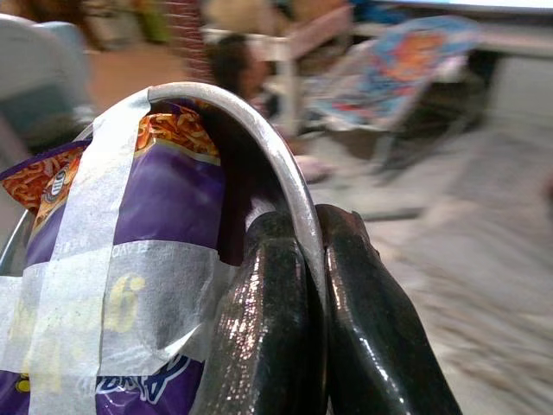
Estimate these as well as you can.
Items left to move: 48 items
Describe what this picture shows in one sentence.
Black gripper fingers are at the metal rim of a container with a taped purple snack packet in it, in front of a blurry room.
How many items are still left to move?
48 items
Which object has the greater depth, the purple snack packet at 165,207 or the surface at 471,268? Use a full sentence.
Between the purple snack packet at 165,207 and the surface at 471,268, the more distant from the lens is the surface at 471,268.
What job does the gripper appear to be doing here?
It seems to be gripping the rim of a container that holds a snack packet.
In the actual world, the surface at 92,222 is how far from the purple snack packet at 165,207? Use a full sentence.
A straight line from the surface at 92,222 to the purple snack packet at 165,207 would be 2.5 cm long.
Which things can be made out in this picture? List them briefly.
Snack packet, tape, metal-rimmed container, black gripper fingers, patterned chair
